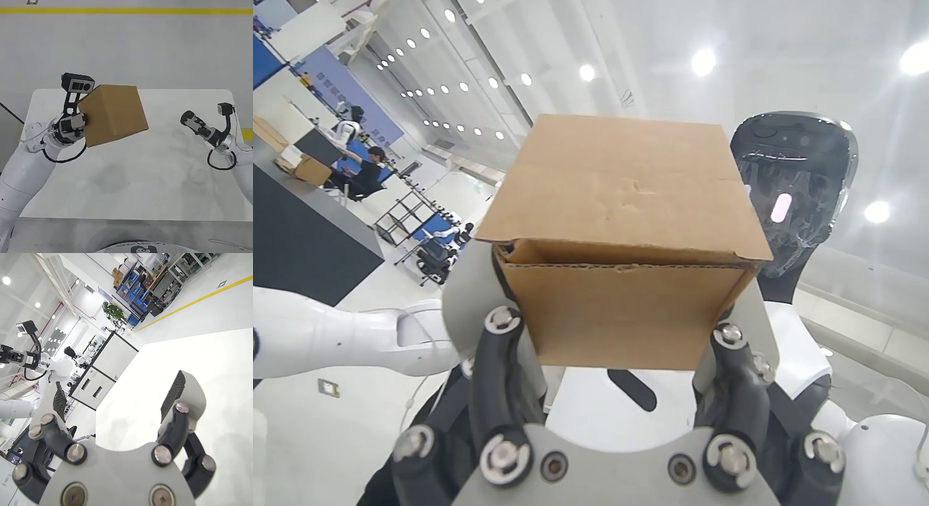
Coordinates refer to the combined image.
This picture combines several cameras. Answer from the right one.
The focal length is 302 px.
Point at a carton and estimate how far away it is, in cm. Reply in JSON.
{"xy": [621, 236], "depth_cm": 8.8}
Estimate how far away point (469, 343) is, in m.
0.089
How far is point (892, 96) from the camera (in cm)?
234.1
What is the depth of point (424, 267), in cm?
582.2
